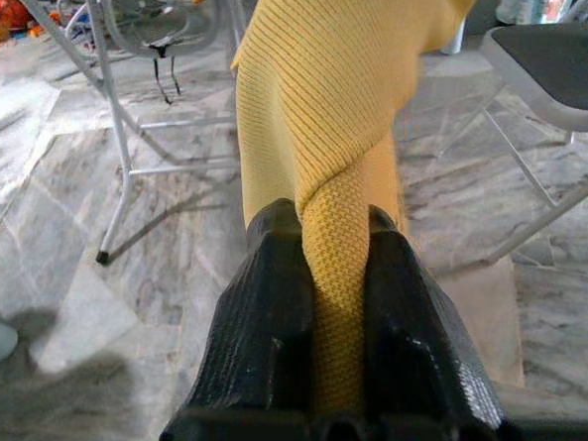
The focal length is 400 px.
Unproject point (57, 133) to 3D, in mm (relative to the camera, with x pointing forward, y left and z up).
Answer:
(1437, 849, 313)

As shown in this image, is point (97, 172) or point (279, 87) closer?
point (279, 87)

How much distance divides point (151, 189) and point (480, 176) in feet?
3.163

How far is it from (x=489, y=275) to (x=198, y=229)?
73.5cm

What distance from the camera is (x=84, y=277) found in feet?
3.338

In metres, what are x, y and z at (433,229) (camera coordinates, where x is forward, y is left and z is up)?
(1.031, -0.357, -0.023)

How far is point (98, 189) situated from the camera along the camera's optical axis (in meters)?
1.224

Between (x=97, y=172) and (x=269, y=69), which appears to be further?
(x=97, y=172)

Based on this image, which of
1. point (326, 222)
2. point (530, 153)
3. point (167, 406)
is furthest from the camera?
point (530, 153)

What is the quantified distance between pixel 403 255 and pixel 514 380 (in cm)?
88.8

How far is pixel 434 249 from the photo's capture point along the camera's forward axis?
99.1cm

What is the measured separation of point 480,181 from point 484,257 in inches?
10.55

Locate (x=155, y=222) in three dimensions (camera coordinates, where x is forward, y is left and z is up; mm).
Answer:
(1123, 387, -5)

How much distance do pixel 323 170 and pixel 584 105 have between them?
815 millimetres

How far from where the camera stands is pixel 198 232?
3.570ft

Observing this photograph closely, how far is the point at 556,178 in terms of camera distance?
1.132 metres

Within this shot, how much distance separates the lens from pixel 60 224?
3.749 feet

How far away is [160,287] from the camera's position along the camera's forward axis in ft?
3.220

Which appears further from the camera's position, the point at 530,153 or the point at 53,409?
the point at 530,153

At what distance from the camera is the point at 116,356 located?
88.5cm

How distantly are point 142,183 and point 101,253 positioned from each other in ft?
0.921

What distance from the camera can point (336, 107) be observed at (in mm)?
66

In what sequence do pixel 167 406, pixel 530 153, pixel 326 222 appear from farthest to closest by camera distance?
pixel 530 153, pixel 167 406, pixel 326 222
